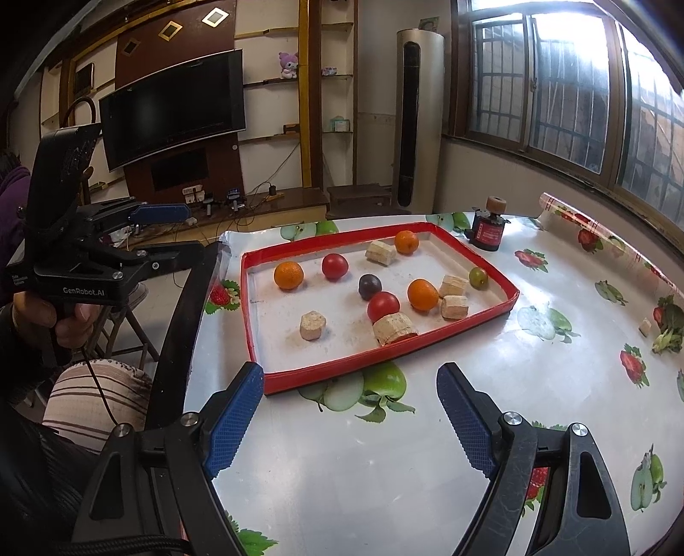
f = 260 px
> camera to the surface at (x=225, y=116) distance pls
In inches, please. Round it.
56 inches, roughly.
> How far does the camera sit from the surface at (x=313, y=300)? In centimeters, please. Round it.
That's 30 centimeters.
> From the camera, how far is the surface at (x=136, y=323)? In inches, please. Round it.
I'd say 37 inches.
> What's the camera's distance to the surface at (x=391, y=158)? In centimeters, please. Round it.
The camera is 203 centimeters from the surface at (x=391, y=158).
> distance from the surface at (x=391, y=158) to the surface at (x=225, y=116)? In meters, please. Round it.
Straight line: 1.40 meters.
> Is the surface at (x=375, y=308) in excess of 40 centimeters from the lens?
no
